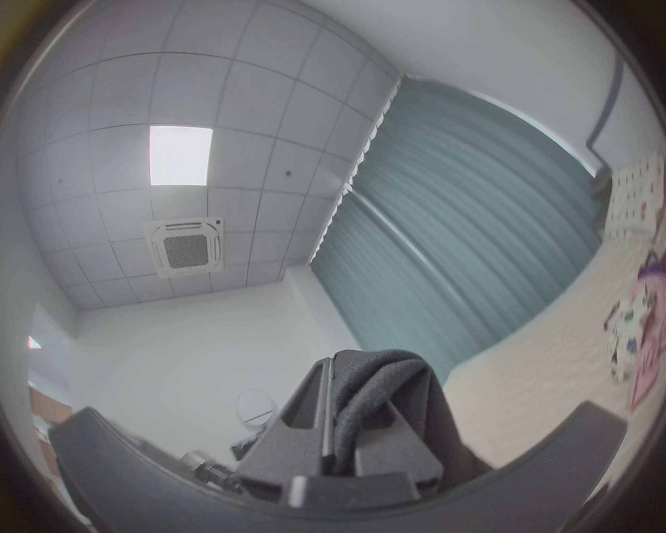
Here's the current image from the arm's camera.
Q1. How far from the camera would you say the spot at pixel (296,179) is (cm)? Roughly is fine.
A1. Roughly 202 cm.

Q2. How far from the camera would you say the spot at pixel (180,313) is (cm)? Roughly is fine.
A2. Roughly 208 cm.

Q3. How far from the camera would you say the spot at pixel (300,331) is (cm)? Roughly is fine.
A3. Roughly 274 cm.

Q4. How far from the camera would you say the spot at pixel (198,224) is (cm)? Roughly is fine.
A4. Roughly 169 cm.

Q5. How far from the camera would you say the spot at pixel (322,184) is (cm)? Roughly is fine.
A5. Roughly 228 cm.

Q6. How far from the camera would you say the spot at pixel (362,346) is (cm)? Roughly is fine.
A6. Roughly 254 cm.

